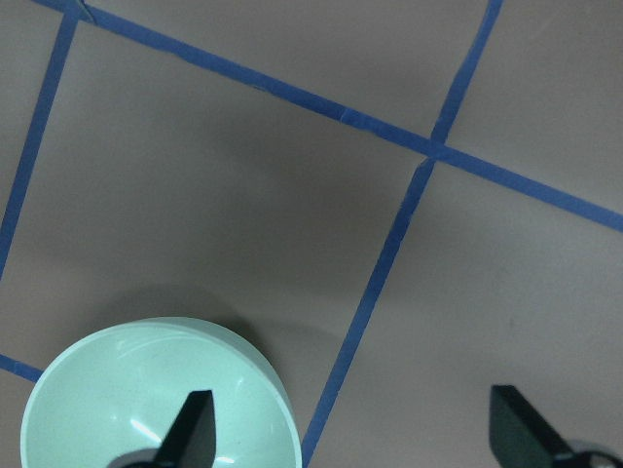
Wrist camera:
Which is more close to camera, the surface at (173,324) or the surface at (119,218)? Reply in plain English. That would be the surface at (173,324).
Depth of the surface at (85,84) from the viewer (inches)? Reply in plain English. Approximately 11.1 in.
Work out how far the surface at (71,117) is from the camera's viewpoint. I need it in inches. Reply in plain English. 11.2 in.
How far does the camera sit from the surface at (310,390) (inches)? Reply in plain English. Around 11.7 in.
